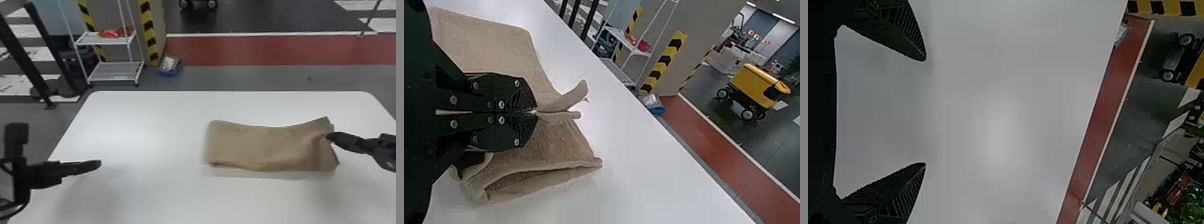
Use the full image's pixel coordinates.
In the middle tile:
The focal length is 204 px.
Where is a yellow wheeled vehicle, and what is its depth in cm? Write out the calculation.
Location: (754, 86)
Endpoints: (734, 76), (770, 108)
Span in pixels = √((770 - 734)² + (108 - 76)²) = 48 px
Physical span ≈ 75.1 cm
Depth = focal length × physical span / span in pixels = 204 × 75.1 / 48 = 319.2 cm
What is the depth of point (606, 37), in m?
2.83
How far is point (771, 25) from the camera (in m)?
8.48
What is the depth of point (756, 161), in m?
2.44
